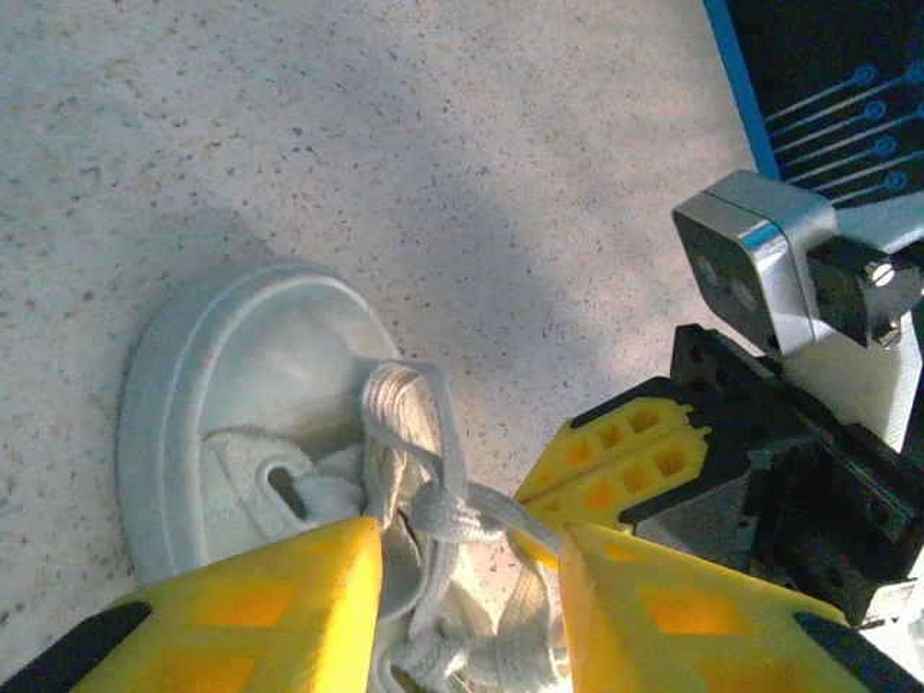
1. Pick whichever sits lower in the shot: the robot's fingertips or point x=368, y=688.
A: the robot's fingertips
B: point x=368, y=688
B
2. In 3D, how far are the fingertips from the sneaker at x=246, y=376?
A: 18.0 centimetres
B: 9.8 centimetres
B
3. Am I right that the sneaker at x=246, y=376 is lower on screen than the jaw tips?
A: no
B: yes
A
